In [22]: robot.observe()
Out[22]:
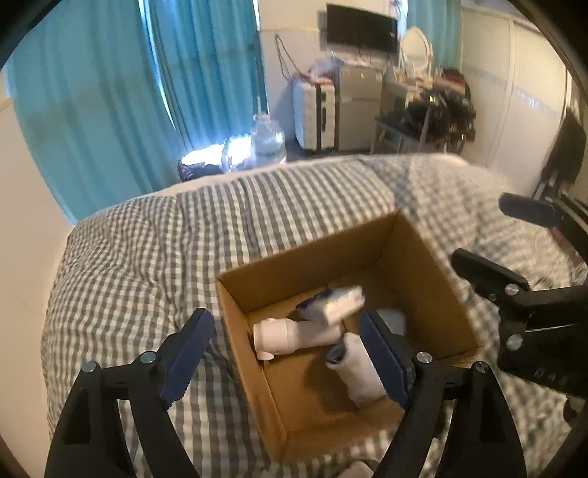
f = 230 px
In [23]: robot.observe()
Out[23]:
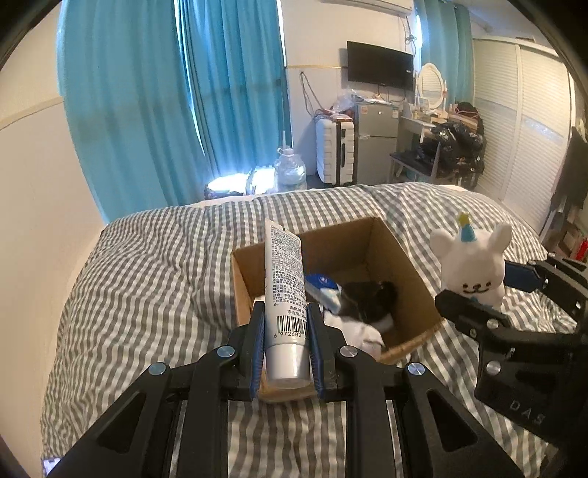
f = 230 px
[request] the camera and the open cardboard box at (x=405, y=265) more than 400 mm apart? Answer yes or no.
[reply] no
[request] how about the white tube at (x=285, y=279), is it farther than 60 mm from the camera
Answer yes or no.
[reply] yes
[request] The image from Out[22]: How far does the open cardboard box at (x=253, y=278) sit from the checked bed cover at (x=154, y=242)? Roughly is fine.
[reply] 265 mm
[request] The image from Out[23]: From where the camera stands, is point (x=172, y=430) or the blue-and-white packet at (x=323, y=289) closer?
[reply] point (x=172, y=430)
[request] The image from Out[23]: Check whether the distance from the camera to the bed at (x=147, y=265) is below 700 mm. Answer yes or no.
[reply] yes
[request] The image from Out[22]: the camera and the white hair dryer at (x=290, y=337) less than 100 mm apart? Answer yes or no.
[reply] no
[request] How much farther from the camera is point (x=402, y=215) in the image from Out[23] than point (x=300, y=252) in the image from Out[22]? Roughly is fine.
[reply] 189 mm
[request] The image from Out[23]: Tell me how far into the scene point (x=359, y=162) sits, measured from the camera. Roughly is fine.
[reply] 1839 mm
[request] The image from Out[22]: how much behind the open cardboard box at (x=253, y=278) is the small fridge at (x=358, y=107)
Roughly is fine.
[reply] 1307 mm
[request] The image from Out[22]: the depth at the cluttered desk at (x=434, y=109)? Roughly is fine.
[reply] 931 mm
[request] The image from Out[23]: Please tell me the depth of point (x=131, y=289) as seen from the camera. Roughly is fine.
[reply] 327 mm
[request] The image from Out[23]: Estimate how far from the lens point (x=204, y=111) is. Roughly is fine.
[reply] 1812 mm
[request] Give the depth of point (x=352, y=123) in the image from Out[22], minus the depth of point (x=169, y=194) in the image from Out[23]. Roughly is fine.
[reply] 276 mm
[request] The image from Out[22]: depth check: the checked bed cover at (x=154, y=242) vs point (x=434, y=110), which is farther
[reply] point (x=434, y=110)
